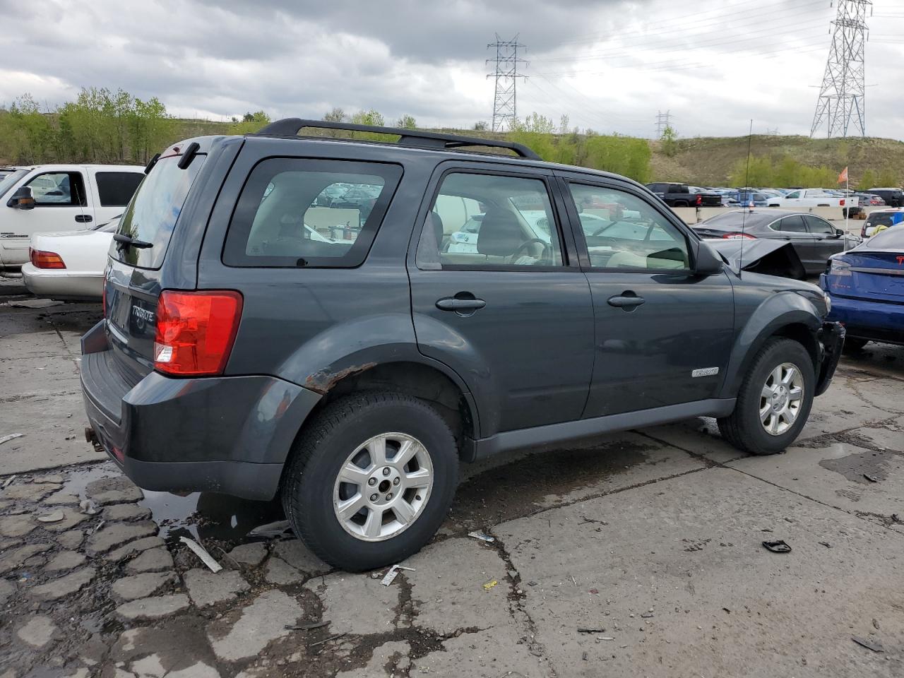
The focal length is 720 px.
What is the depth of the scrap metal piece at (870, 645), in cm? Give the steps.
Opposite edges: (851, 638), (884, 651)
Actual span ≈ 13.3 cm
Span in pixels = √((884 − 851)² + (651 − 638)²) = 35 px
Distance from the camera = focal length × actual span / span in pixels = 720 × 13.3 / 35 = 273.6 cm
